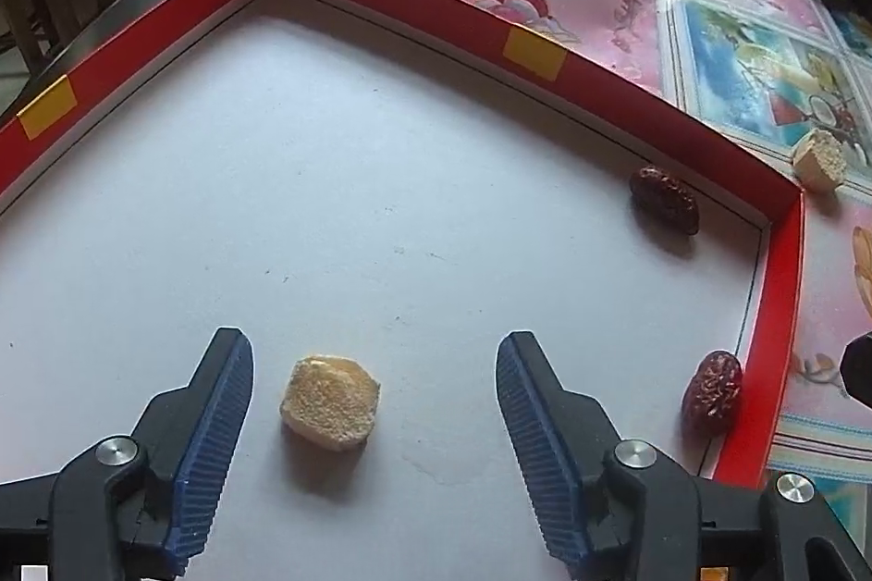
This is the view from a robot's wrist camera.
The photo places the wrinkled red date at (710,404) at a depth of 5.6 inches.
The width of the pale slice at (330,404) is 0.9 inches.
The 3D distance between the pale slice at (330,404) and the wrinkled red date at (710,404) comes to 4.4 inches.
